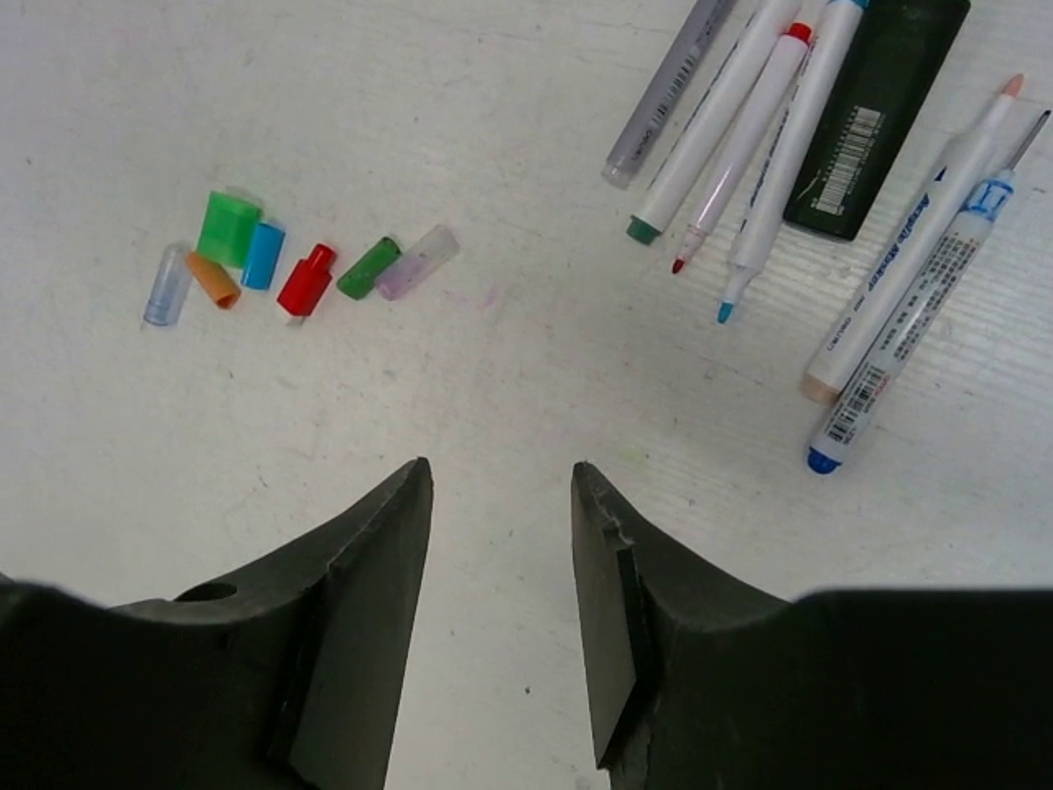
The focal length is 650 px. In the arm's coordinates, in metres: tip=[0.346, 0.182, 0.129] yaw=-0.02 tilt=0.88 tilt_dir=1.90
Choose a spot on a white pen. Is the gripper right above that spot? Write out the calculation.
White pen: at (769, 91)
Going straight down, the gripper lands at: (621, 427)
Error right in the image ≈ 0.052 m
Error up in the image ≈ 0.117 m
Image right, in the arm's axes = (cos(yaw), sin(yaw)) = (cos(-0.02), sin(-0.02)) = (1.000, -0.020)
Image up, in the arm's axes = (-sin(yaw), cos(yaw)) = (0.020, 1.000)
Move = error right × image right + error up × image up = 0.052 × (1.000, -0.020) + 0.117 × (0.020, 1.000) = (0.054, 0.116) m
Goal = tip + move = (0.346, 0.182) + (0.054, 0.116) = (0.400, 0.298) m
Distance to move = √(0.054² + 0.116²) = 0.128 m
Lined up (within 0.02 m)? 0.128 ≥ 0.02, so no
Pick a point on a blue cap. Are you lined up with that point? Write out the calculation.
Blue cap: at (269, 237)
Going straight down, the gripper lands at: (621, 427)
Error right in the image ≈ -0.167 m
Error up in the image ≈ 0.083 m
Image right, in the arm's axes = (cos(yaw), sin(yaw)) = (cos(-0.02), sin(-0.02)) = (1.000, -0.020)
Image up, in the arm's axes = (-sin(yaw), cos(yaw)) = (0.020, 1.000)
Move = error right × image right + error up × image up = -0.167 × (1.000, -0.020) + 0.083 × (0.020, 1.000) = (-0.165, 0.086) m
Goal = tip + move = (0.346, 0.182) + (-0.165, 0.086) = (0.181, 0.268) m
Distance to move = √((-0.165)² + 0.086²) = 0.186 m
Lined up (within 0.02 m)? 0.186 ≥ 0.02, so no
